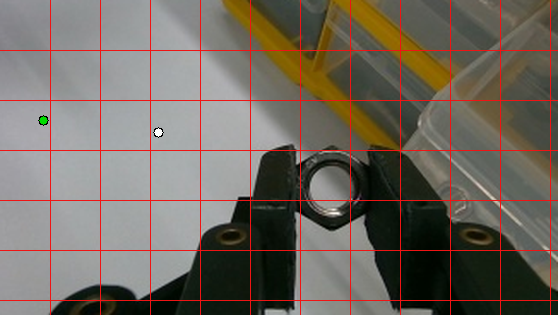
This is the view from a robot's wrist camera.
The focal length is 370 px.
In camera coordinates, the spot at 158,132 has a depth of 33.0 cm.
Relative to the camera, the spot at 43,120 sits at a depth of 32.4 cm.
